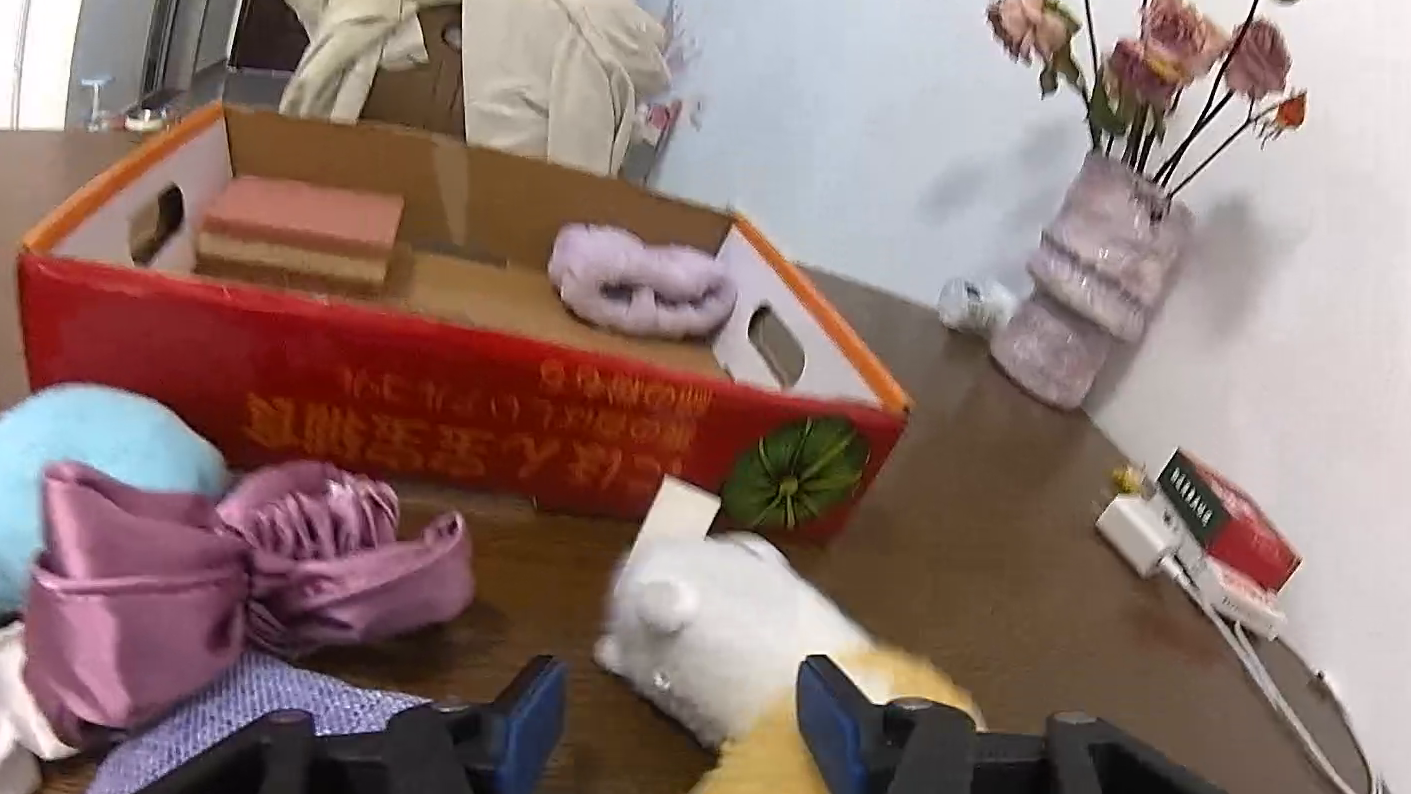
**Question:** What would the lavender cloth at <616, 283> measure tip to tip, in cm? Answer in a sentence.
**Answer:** The object referred to as the lavender cloth at <616, 283> is roughly 10.7 cm long.

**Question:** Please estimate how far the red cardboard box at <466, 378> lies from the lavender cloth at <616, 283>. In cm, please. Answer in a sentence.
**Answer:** A string stretched from the red cardboard box at <466, 378> to the lavender cloth at <616, 283> would measure 19.0 cm.

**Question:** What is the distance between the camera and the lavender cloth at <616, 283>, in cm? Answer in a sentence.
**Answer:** By my estimate, the lavender cloth at <616, 283> is 39.4 cm from the camera.

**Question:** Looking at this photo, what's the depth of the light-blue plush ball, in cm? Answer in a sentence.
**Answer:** Seen from the camera, the light-blue plush ball lies at a depth of 16.5 cm.

